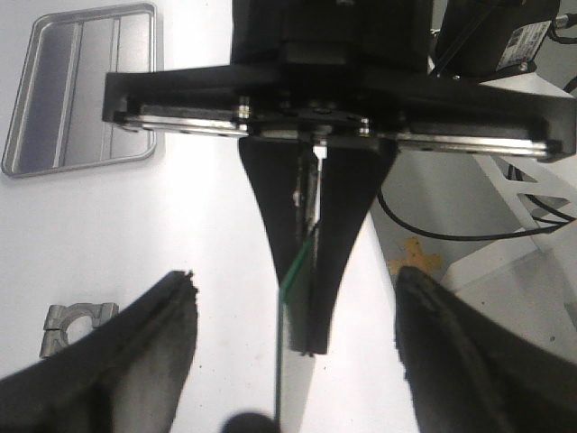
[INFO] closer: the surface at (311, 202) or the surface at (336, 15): The surface at (336, 15)
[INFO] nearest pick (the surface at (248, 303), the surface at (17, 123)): The surface at (248, 303)
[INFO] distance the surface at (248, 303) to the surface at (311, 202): 222 mm
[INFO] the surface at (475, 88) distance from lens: 141 mm
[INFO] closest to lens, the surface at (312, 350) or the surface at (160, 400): The surface at (160, 400)
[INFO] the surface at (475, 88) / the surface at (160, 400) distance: 125 mm
